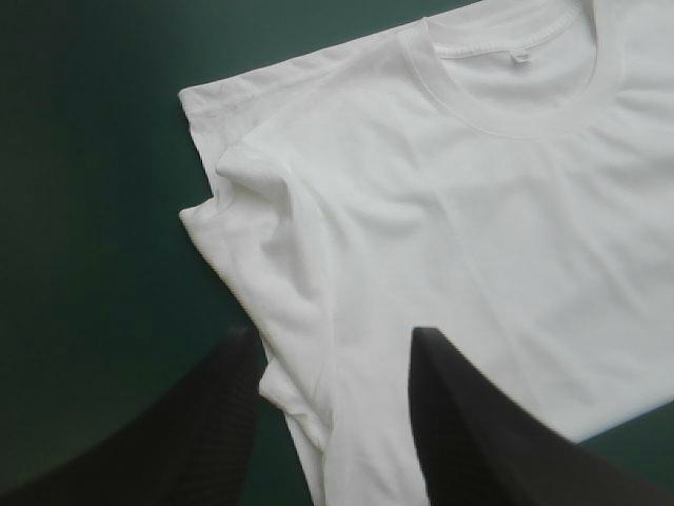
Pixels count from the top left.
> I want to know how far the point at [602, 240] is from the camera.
37.7 cm
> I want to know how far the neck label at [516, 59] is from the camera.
41.0 cm
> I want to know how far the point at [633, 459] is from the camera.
34.1 cm
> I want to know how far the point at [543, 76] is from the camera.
41.2 cm
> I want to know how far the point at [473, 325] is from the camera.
35.7 cm
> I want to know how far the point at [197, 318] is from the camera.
35.5 cm
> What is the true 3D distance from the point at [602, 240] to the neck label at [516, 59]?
15.3 cm
